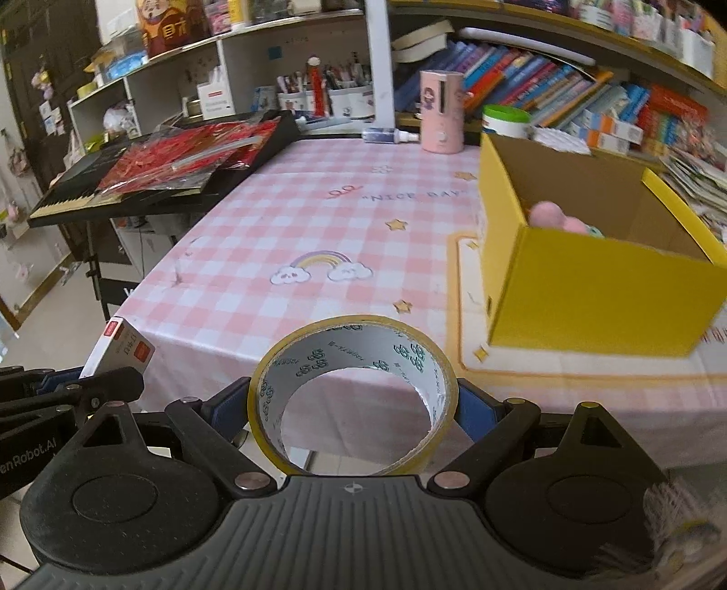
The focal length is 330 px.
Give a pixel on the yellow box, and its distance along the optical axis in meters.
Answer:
(590,295), 0.208 meters

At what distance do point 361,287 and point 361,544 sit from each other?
30.3 centimetres

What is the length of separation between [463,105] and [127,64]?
1043 mm

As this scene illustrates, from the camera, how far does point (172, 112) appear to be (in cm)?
97.9

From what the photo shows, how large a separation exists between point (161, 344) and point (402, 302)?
255 millimetres

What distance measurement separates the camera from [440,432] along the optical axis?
106 millimetres

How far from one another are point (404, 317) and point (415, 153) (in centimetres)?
44.3

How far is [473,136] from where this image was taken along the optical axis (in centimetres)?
65.1

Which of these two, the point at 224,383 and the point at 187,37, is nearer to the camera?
the point at 224,383

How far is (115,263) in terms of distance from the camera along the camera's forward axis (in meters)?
1.82

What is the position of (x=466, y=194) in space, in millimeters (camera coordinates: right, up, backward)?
(176, 163, -476)

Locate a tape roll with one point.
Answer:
[352, 394]

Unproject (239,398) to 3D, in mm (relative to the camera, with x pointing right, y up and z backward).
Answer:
(-40, -35, -115)

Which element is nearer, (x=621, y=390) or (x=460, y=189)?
(x=621, y=390)

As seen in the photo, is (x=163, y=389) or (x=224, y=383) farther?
(x=163, y=389)

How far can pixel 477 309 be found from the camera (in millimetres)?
305

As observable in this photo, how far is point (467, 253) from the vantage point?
36.7cm

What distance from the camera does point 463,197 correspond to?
0.47 metres

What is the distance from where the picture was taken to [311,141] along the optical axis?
723mm
